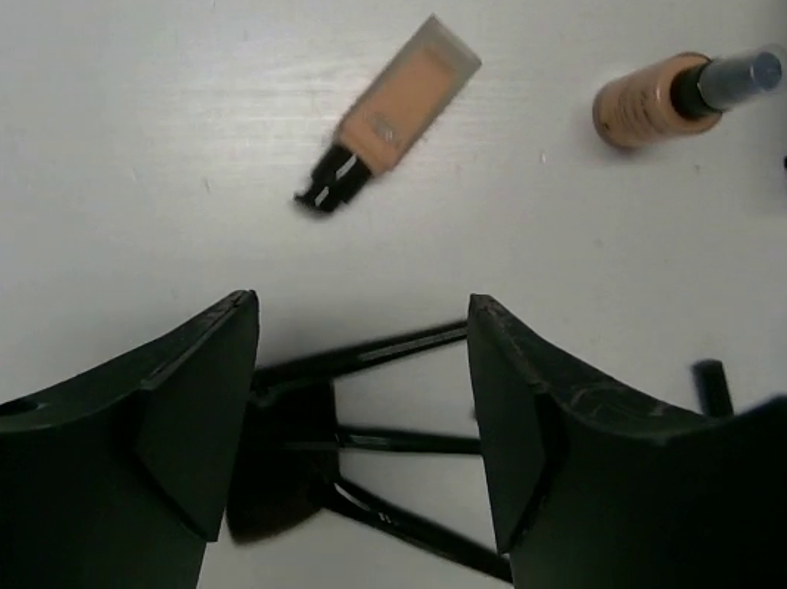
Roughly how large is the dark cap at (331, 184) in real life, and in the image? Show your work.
Physical span ≈ 3.1 cm
Edges: (311, 209), (355, 156)
Apparent span = √((355 − 311)² + (209 − 156)²) = 69 px
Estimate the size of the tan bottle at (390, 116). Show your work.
Physical span ≈ 9.8 cm
Edges: (312, 208), (457, 38)
Apparent span = √((457 − 312)² + (208 − 38)²) = 223 px
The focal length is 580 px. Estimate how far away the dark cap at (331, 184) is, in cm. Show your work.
Depth = focal length × physical span ÷ apparent span = 580 × 3.1 ÷ 69 = 26.1 cm
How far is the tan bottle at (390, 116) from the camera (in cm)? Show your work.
Depth = focal length × physical span ÷ apparent span = 580 × 9.8 ÷ 223 = 25.5 cm
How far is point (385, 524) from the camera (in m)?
0.28
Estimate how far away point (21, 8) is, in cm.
25.3
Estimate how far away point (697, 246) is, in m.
0.31
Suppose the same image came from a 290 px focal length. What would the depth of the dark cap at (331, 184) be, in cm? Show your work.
Depth = focal length × physical span ÷ apparent span = 290 × 3.1 ÷ 69 = 13.0 cm
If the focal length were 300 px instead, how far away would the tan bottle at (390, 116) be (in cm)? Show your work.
Depth = focal length × physical span ÷ apparent span = 300 × 9.8 ÷ 223 = 13.2 cm
